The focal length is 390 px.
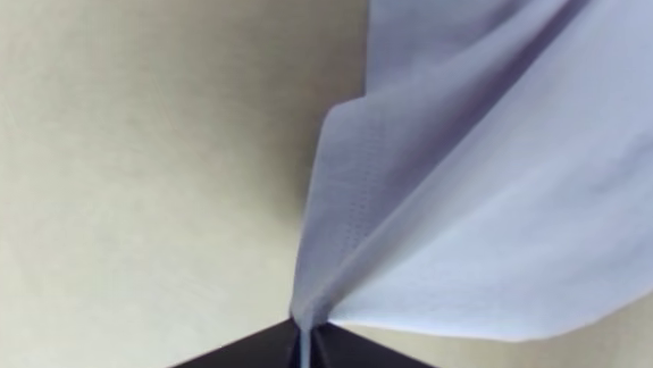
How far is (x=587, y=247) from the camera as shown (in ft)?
0.623

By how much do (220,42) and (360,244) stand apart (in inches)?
3.68

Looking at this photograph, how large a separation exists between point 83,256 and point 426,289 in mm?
142

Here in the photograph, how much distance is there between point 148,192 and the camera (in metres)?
0.135

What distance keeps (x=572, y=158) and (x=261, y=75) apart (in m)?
0.163

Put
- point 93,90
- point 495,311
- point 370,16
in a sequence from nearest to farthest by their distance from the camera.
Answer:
point 93,90
point 370,16
point 495,311

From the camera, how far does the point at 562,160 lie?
180 millimetres

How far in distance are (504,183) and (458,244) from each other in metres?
0.038

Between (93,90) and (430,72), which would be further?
(430,72)

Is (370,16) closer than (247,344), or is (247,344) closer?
(247,344)

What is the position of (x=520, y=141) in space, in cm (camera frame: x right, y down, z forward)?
(9.4, -2.2, 17.3)

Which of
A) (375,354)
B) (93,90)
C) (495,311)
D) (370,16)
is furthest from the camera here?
(495,311)

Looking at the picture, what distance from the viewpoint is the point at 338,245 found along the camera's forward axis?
0.147 metres

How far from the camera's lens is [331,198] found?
0.489ft

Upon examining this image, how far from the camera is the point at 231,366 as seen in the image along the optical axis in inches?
2.33

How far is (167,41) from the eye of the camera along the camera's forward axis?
13.4cm

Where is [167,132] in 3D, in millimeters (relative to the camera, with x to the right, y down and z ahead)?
(-58, -20, 136)

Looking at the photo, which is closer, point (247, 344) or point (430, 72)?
point (247, 344)

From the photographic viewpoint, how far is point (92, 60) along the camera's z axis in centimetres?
12.7

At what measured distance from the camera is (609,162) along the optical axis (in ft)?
0.611

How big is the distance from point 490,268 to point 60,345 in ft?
0.652

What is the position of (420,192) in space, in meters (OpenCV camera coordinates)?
(0.039, 0.003, 0.158)
